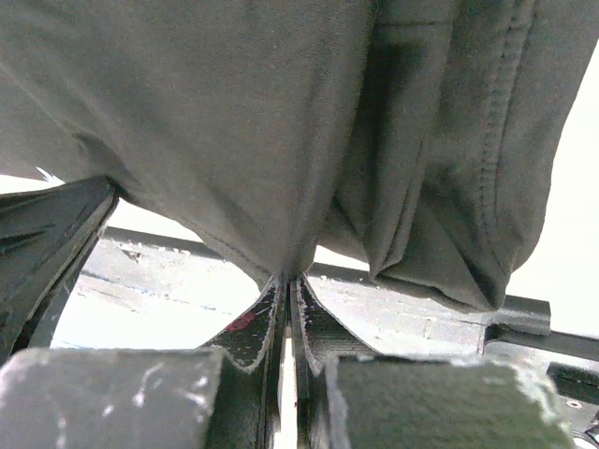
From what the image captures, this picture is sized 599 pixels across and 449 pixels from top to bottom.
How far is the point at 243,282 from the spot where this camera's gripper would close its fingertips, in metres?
0.10

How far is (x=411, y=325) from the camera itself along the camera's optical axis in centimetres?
19.7

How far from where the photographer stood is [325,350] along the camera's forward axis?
0.07 m

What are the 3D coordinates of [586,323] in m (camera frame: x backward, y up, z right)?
(-0.149, -0.039, 0.118)

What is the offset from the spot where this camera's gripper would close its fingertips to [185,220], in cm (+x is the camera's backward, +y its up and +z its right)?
(-3.5, 2.4, -5.3)

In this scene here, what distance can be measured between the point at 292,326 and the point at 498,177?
7.8 centimetres

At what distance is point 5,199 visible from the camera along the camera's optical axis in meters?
0.16

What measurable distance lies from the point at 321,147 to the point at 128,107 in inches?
3.25

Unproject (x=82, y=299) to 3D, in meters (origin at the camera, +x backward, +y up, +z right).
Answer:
(-0.433, -0.086, -0.258)

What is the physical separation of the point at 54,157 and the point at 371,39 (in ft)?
0.59

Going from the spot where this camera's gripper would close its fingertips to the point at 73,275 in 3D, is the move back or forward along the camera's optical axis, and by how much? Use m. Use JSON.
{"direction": "forward", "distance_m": 0.020}

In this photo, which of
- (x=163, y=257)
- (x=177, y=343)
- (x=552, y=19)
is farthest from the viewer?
(x=177, y=343)

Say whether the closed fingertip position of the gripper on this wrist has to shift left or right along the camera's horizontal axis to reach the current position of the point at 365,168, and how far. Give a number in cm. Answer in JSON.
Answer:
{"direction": "right", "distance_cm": 2.4}

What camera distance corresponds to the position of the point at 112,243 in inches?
11.22

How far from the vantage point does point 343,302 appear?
0.686 ft

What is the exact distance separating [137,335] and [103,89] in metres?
0.38

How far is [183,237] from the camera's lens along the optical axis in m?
0.23

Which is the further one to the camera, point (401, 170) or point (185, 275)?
point (185, 275)

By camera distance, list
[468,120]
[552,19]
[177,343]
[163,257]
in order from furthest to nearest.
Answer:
[177,343] > [163,257] > [468,120] > [552,19]

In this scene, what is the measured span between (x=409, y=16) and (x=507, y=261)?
0.284 ft

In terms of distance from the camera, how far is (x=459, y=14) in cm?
8.7

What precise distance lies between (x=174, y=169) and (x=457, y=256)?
0.382 feet

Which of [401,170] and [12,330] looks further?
[12,330]

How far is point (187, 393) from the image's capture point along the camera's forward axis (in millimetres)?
31

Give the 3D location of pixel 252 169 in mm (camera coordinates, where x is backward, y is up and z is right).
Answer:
(-139, 22, -18)

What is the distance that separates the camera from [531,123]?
0.10 m

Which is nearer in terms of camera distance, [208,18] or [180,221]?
[208,18]
